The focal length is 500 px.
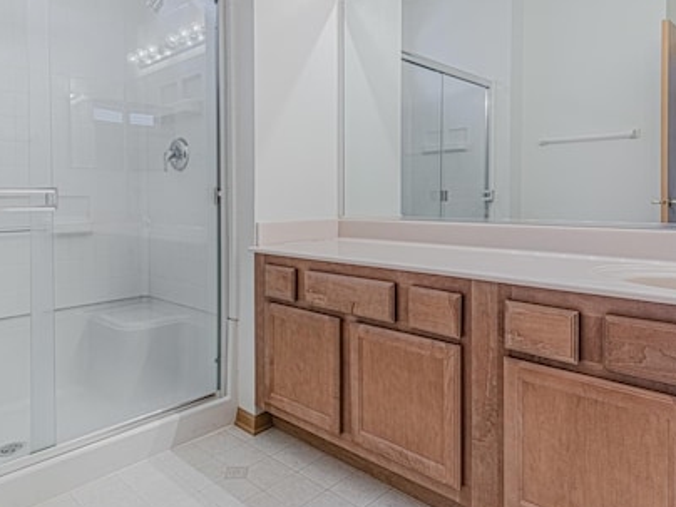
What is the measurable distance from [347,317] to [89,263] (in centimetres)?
127

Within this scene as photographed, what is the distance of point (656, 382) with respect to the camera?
3.66 feet

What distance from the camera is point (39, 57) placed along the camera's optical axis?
6.14ft

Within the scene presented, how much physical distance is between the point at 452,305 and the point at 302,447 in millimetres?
1001

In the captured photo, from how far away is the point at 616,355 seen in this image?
1.16 m

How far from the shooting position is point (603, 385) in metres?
1.18

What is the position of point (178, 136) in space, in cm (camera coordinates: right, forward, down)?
(-75, 229, -55)

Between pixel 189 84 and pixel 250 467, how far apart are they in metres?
1.65

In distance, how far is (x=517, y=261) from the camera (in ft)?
5.15

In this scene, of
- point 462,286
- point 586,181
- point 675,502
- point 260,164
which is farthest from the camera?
point 260,164

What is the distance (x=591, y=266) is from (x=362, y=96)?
1.35m

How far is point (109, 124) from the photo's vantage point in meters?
2.18

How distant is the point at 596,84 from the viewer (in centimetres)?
168

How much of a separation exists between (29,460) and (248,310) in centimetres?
92

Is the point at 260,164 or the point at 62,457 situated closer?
the point at 62,457

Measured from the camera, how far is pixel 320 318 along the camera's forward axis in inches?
72.2

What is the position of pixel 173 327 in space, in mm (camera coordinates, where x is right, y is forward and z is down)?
(-780, 2380, 342)

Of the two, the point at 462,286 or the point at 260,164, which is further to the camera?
the point at 260,164

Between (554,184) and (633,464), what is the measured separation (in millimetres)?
962

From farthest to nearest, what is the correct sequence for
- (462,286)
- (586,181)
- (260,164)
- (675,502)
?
(260,164), (586,181), (462,286), (675,502)

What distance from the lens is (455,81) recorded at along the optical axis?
6.80ft

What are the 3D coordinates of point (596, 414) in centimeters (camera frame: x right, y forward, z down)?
(60, 120, 37)

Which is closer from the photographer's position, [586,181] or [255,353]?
[586,181]
